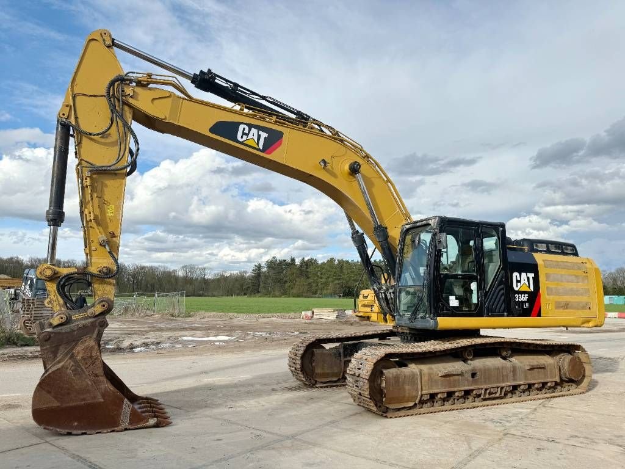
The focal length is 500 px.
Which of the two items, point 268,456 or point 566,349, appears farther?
point 566,349

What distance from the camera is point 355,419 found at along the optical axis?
697 cm

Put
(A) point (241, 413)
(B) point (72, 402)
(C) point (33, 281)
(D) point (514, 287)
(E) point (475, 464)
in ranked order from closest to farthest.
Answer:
(E) point (475, 464)
(B) point (72, 402)
(A) point (241, 413)
(D) point (514, 287)
(C) point (33, 281)

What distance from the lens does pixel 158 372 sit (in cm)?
1125

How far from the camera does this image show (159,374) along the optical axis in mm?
11078

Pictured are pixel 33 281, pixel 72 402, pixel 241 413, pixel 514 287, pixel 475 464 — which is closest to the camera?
pixel 475 464

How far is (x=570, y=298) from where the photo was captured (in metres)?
9.38

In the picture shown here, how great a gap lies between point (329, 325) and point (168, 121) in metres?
21.2

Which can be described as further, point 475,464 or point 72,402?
point 72,402

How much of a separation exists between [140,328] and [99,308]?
1804 centimetres

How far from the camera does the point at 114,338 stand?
18.4 meters

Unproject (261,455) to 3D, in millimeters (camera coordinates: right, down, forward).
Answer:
(-532, 2302, 5266)

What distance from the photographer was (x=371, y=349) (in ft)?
25.9

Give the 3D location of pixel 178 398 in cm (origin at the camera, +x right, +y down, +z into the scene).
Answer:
(-223, 272, 838)

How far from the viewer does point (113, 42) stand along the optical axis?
25.3 feet

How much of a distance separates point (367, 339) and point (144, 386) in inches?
173

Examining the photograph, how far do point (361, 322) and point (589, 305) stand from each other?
22.0m

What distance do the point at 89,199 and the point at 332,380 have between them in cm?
537

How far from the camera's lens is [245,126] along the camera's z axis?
27.6 feet

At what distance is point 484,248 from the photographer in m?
8.48

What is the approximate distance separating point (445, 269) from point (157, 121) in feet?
16.8

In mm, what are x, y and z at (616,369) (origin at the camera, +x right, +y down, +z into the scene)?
(7376, 3277, 12234)

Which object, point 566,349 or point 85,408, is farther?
point 566,349
